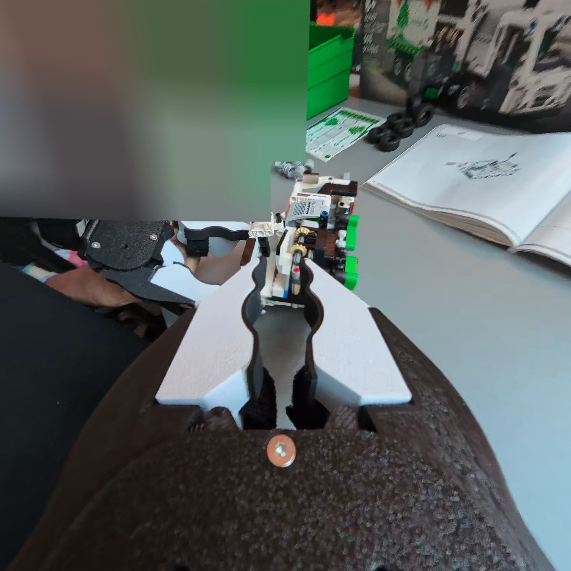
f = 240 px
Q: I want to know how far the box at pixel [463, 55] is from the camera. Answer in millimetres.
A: 328 millimetres
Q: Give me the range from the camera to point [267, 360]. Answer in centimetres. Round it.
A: 24 centimetres
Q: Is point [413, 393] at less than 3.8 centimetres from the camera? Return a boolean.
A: False
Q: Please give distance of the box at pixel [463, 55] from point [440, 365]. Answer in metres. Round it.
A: 0.42 metres
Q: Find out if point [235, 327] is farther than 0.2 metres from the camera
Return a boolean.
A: False
